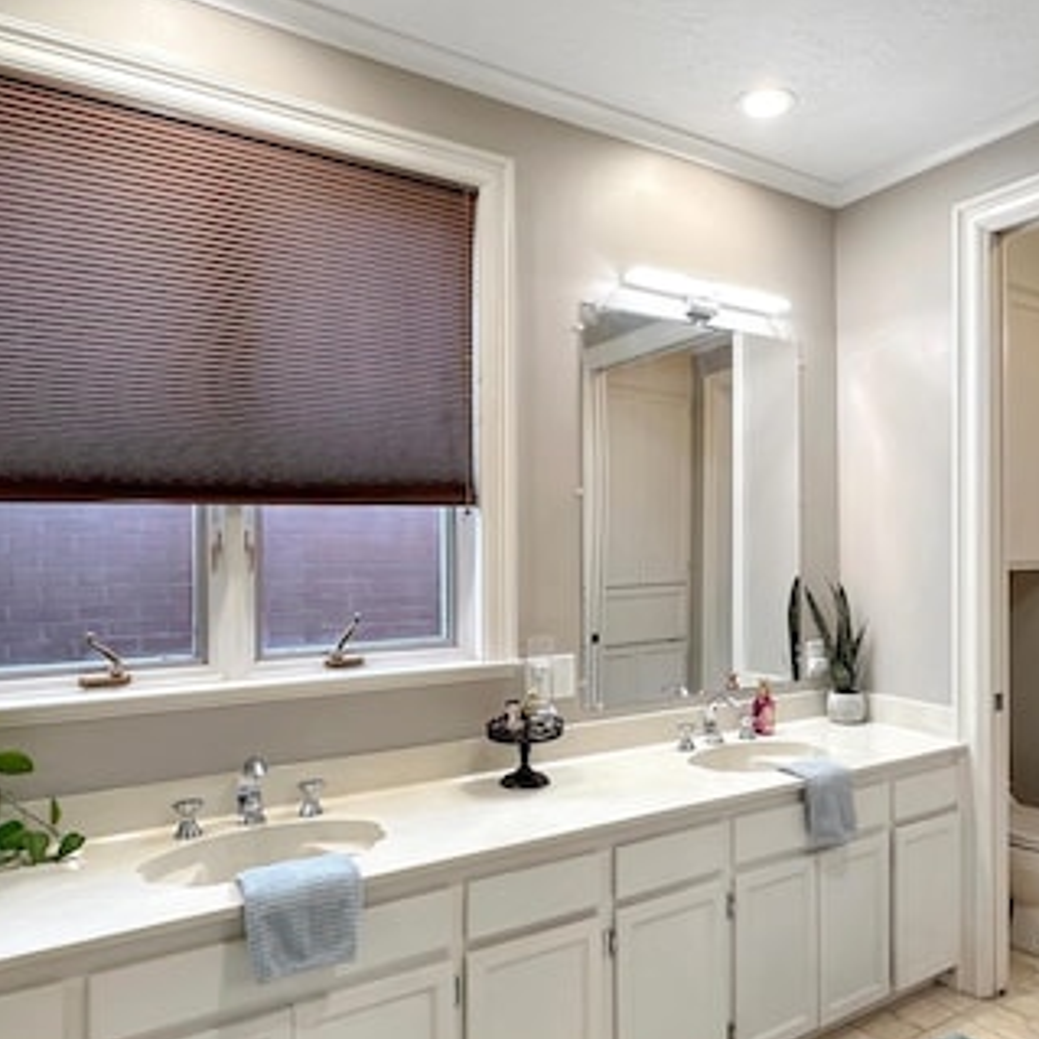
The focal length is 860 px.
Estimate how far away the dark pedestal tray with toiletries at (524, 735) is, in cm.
216.8
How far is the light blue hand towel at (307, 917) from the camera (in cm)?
149.9
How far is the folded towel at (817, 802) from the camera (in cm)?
228.1
